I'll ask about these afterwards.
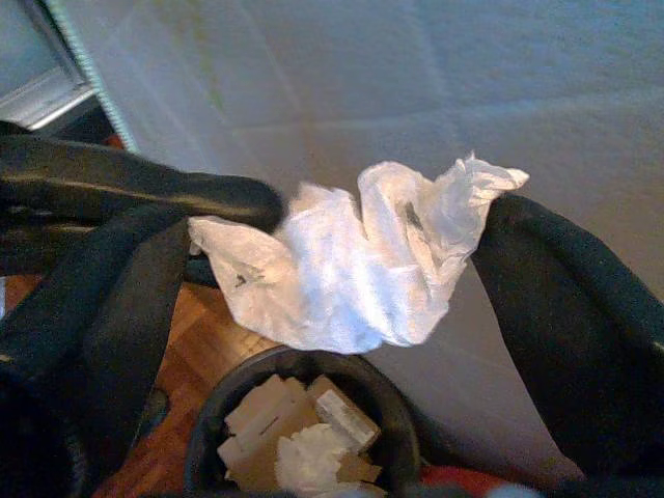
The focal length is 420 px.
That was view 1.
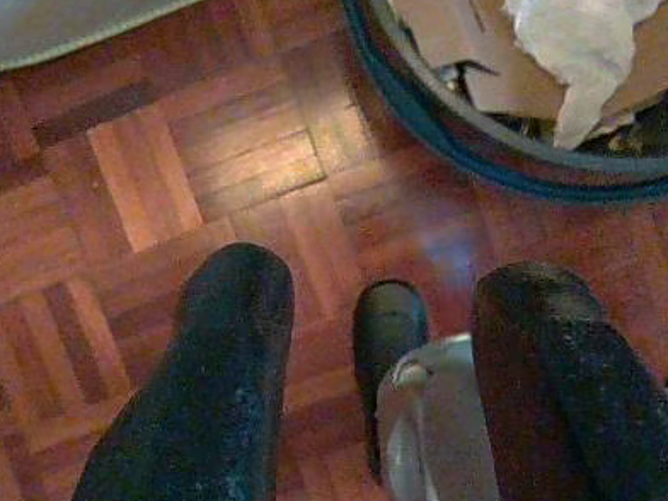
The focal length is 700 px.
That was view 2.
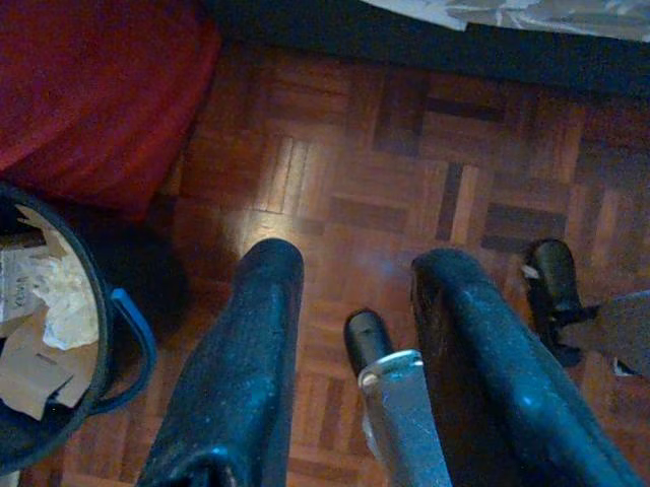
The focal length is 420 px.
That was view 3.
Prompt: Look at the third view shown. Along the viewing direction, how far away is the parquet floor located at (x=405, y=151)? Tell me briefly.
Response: Depth: 63.3 cm.

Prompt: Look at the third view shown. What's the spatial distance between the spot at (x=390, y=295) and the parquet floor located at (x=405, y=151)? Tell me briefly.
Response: Approximately 22.8 cm.

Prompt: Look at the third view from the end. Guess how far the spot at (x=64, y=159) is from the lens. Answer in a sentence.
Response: The depth is 10.6 cm.

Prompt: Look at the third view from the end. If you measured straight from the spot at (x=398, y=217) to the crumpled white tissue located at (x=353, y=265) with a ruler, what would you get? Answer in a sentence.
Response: That's roughly 1.6 cm.

